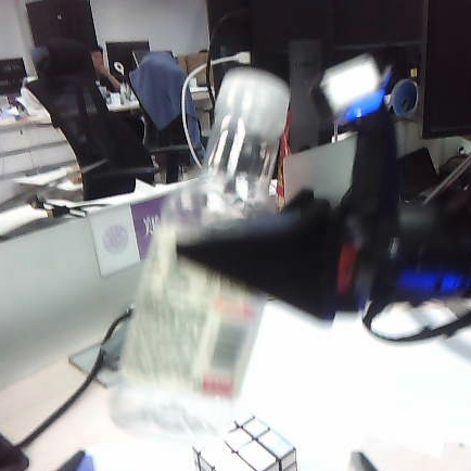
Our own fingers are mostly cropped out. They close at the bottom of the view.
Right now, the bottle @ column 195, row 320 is 164 mm from the gripper tips.
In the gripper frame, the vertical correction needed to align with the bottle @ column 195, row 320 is 72 mm down.
